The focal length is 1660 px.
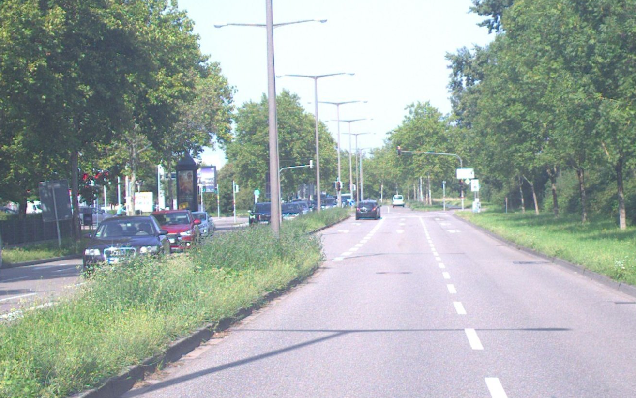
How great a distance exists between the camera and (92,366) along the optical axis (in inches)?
495

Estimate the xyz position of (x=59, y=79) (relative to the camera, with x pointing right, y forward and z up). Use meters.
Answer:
(-8.92, 57.76, 4.09)

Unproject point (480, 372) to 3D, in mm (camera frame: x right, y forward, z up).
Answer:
(1496, 15207, -1587)

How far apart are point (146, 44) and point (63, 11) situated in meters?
4.02

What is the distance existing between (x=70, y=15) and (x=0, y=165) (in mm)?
21268

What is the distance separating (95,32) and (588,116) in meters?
18.4

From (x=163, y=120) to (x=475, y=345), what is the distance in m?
58.8

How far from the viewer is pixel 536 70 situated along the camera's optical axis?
66270mm

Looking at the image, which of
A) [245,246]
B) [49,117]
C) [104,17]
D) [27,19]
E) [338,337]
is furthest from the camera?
[49,117]

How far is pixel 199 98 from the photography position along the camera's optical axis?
75.7 meters

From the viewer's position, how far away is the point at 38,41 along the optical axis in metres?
56.2

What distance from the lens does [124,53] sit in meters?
61.6

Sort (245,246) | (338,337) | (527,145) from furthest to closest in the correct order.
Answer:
(527,145) > (245,246) > (338,337)

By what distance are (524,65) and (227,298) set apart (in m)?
47.4

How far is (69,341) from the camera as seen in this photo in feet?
48.1

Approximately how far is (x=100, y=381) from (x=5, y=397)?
6.48 ft

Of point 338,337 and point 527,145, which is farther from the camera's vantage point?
point 527,145

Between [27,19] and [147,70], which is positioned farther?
[147,70]

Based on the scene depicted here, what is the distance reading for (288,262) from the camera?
29972 millimetres

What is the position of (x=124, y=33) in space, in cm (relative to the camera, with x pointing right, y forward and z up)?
(-714, 6162, 606)

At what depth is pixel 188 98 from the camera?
7464 cm

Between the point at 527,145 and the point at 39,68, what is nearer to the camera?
the point at 39,68

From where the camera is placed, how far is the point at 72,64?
60.5m
